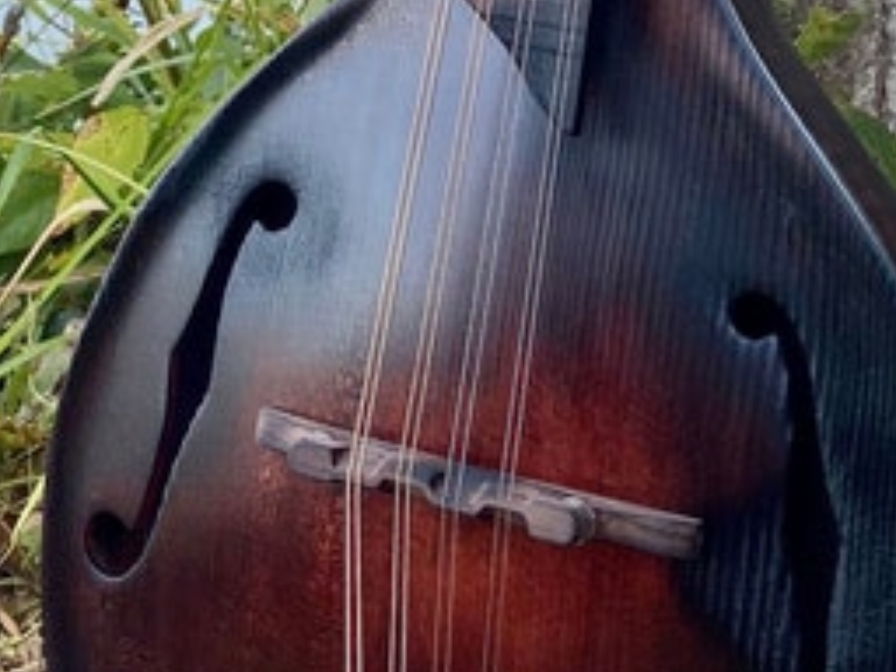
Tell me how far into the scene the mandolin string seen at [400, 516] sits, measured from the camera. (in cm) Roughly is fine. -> 76 cm
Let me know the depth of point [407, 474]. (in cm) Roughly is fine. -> 75 cm
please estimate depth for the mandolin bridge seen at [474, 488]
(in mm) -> 746 mm
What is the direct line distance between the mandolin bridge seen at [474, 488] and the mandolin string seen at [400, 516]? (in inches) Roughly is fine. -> 1 in
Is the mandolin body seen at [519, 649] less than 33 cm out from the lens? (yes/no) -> No
